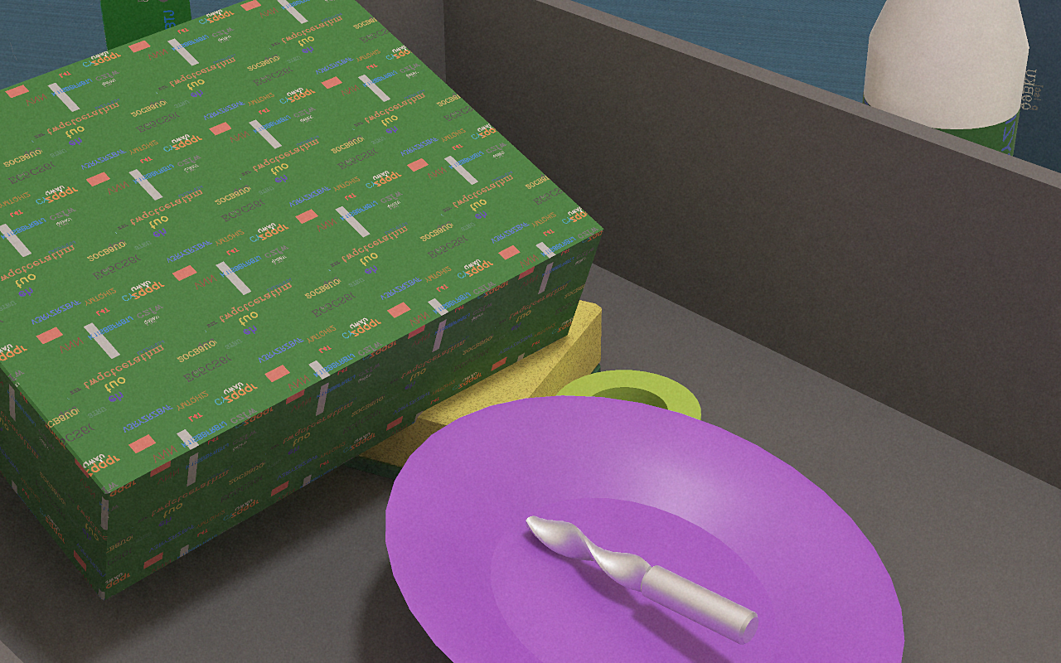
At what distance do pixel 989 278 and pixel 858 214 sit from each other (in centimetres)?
6.0

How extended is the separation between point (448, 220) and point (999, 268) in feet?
0.655

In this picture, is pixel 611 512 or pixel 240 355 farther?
pixel 611 512

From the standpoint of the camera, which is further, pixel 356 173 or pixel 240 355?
pixel 356 173

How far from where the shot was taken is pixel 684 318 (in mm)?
746

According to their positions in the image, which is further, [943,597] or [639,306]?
[639,306]

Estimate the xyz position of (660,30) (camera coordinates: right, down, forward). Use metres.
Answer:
(0.089, -0.208, 1.182)

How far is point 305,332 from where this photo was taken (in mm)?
564

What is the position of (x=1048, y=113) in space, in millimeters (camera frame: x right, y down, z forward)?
(222, -93, 734)

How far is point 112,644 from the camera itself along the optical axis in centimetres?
56.7

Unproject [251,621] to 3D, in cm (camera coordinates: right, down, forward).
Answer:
(-9.4, 9.7, 57.6)

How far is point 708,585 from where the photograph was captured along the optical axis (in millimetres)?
574

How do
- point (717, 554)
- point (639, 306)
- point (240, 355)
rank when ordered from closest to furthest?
point (240, 355), point (717, 554), point (639, 306)

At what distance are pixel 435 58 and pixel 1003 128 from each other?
28.0 centimetres

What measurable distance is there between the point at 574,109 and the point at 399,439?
19.9 centimetres

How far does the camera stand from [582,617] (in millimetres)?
547

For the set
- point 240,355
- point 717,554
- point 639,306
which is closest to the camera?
point 240,355

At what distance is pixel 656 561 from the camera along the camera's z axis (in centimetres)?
57.8

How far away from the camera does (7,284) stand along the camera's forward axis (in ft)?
1.808

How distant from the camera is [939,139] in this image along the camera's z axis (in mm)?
625

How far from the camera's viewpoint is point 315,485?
642mm

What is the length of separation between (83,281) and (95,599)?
0.366ft

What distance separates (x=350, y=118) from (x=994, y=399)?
263 millimetres
